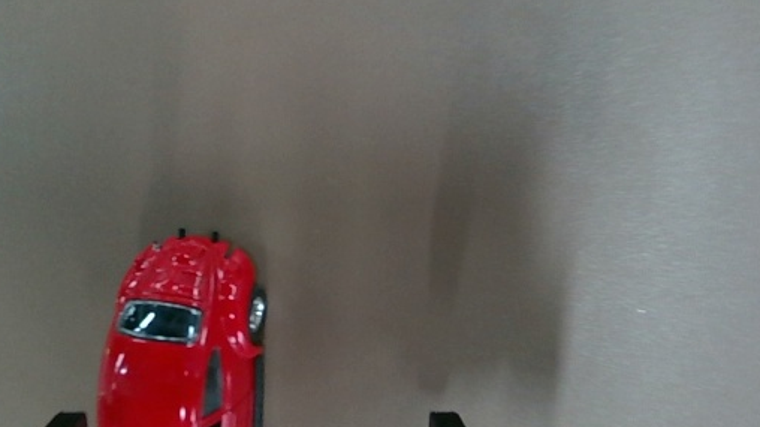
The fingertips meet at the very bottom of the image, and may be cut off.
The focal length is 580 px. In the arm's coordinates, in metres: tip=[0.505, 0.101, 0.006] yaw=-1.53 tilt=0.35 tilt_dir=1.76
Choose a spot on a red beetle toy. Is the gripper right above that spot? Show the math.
Red beetle toy: at (181, 400)
Where the gripper would land: (260, 423)
Offset right in the image ≈ -0.011 m
Offset up in the image ≈ 0.015 m
Image right, in the arm's axes = (cos(yaw), sin(yaw)) = (cos(-1.53), sin(-1.53)) = (0.041, -0.999)
Image up, in the arm's axes = (-sin(yaw), cos(yaw)) = (0.999, 0.041)
Move = offset right × image right + offset up × image up = -0.011 × (0.041, -0.999) + 0.015 × (0.999, 0.041) = (0.015, 0.012) m
Target = tip + move = (0.505, 0.101) + (0.015, 0.012) = (0.520, 0.113) m
Length of the move = √(0.015² + 0.012²) = 0.019 m
Lined up (within 0.02 m)? 0.019 < 0.02, so yes
